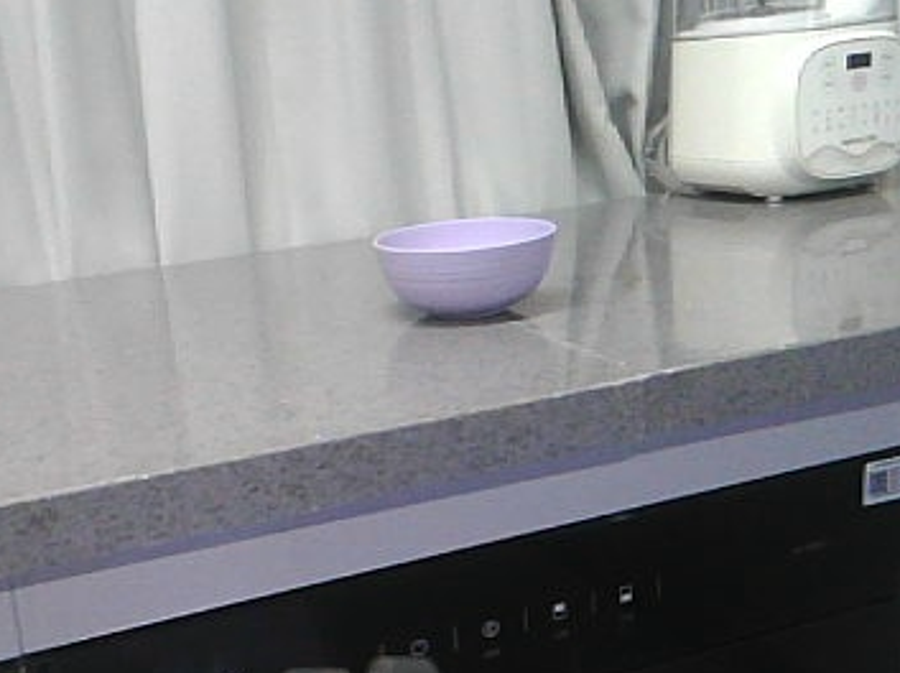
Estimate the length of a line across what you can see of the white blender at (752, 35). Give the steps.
Actual span ≈ 21.4 cm
Endpoints: (674, 35), (898, 35)
Span in the image = 898 - 674 = 224 px
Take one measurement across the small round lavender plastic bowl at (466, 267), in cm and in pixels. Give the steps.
Actual span ≈ 11.7 cm
Endpoints: (381, 267), (546, 267)
Span in the image = 546 - 381 = 165 px
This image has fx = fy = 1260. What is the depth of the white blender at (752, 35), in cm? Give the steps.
Distance from the camera = focal length · actual span / span in the image = 1260 · 21.4 / 224 = 120.4 cm
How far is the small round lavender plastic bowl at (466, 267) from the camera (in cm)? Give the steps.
Distance from the camera = focal length · actual span / span in the image = 1260 · 11.7 / 165 = 89.3 cm
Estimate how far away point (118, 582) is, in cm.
66.8
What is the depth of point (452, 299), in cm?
88.3
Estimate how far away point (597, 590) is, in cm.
78.2
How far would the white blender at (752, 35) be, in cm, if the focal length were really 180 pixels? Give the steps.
Distance from the camera = focal length · actual span / span in the image = 180 · 21.4 / 224 = 17.2 cm
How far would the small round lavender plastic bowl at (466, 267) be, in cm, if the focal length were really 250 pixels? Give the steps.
Distance from the camera = focal length · actual span / span in the image = 250 · 11.7 / 165 = 17.7 cm
